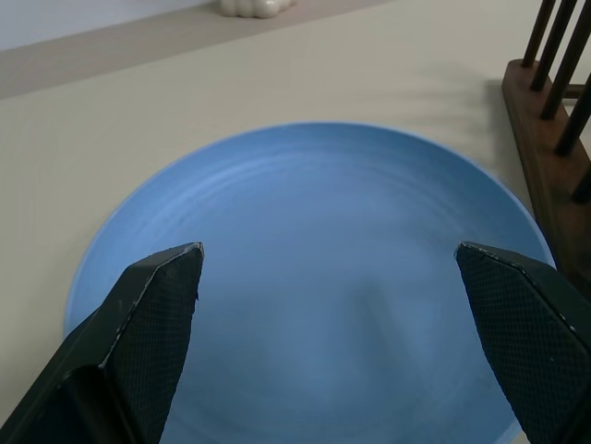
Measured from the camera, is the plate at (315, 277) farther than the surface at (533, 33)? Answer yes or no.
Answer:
no
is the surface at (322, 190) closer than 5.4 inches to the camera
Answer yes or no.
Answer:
no
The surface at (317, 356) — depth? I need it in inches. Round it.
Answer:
5
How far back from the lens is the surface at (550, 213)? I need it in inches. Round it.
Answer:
7
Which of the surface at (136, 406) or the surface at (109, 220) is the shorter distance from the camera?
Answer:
surface at (136, 406)
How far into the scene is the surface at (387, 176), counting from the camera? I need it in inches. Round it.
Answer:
8
